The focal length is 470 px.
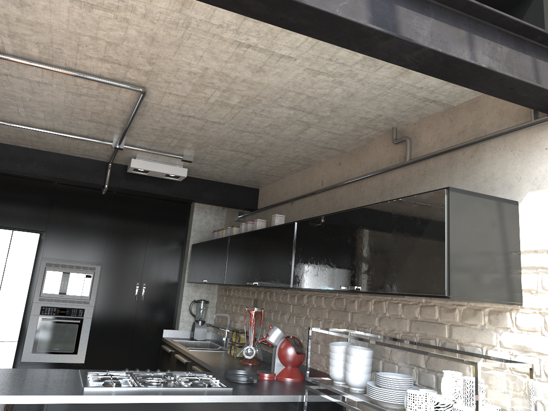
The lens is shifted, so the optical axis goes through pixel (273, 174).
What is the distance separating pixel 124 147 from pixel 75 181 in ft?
2.55

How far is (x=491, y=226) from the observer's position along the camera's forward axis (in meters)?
1.88

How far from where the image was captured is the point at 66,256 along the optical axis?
4.96m

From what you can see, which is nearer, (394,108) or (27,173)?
(394,108)

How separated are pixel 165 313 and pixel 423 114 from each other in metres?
3.85

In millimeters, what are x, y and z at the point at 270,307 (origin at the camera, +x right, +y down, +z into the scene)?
(-29, 1125, 4013)

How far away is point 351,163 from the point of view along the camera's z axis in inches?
127

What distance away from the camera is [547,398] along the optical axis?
172 cm

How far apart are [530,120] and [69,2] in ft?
6.27

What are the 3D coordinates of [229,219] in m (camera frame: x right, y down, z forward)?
(-0.51, 0.51, 5.44)

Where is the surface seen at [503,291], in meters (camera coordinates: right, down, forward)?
(0.89, 0.45, 1.84)

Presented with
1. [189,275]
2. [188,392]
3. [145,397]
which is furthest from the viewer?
[189,275]

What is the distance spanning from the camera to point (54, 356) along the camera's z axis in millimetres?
4736

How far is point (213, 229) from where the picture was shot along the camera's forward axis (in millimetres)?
5512

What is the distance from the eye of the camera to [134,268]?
5.21m

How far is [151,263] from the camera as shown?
529cm

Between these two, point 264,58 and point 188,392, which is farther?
point 188,392

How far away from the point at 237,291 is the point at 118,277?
1.36 meters

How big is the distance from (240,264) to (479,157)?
213cm

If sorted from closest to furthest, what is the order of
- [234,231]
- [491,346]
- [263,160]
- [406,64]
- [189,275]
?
[406,64], [491,346], [263,160], [234,231], [189,275]

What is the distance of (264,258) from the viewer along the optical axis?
3.35 metres

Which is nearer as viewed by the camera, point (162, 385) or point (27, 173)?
point (162, 385)

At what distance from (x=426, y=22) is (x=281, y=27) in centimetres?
52
